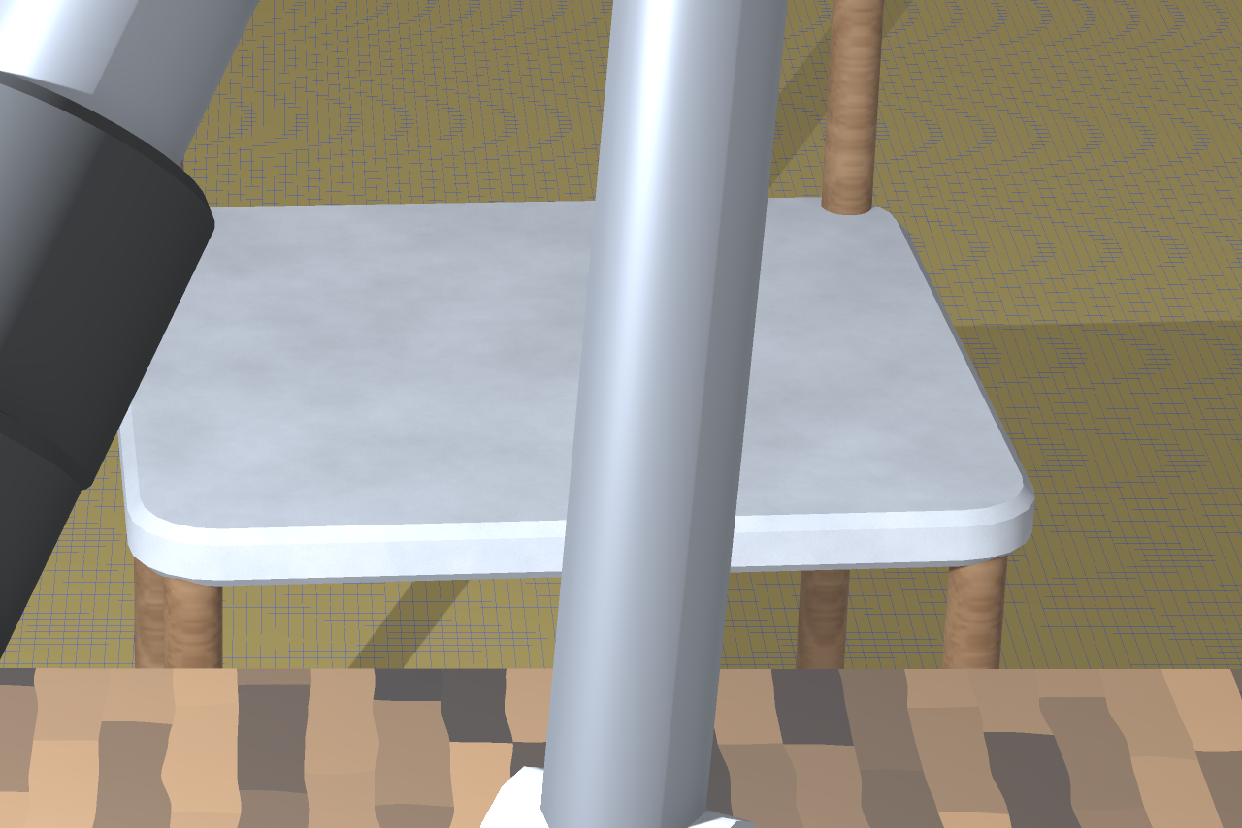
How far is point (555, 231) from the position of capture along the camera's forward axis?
103.21 inches

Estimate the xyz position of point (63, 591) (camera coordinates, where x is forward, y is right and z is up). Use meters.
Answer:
(3.232, -0.373, -0.119)

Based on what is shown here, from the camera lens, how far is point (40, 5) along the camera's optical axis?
2.780 feet

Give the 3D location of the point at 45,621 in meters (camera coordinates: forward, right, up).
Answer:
(3.190, -0.381, -0.138)

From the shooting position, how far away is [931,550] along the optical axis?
231.3 centimetres

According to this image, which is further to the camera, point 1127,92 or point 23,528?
point 1127,92

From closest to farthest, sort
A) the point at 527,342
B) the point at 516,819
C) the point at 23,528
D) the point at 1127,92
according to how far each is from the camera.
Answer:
1. the point at 23,528
2. the point at 516,819
3. the point at 527,342
4. the point at 1127,92

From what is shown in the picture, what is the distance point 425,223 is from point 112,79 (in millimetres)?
1782

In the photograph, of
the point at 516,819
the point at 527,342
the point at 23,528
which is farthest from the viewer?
the point at 527,342

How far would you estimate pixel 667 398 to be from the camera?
1.192m

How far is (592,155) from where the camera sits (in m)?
4.009

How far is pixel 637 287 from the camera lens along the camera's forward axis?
1.186m

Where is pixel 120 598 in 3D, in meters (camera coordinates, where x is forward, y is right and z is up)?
(3.225, -0.334, -0.124)

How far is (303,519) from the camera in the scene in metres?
2.278

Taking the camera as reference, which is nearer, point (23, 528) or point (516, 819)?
point (23, 528)

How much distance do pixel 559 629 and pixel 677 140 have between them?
13.6 centimetres

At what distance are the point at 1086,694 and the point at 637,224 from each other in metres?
0.641

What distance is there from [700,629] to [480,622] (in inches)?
78.71

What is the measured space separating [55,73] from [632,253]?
1.174ft

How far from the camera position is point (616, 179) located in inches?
46.61

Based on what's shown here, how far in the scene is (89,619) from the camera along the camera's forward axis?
3.196 meters

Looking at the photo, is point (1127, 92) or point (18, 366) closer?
point (18, 366)

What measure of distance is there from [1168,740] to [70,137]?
0.981 m
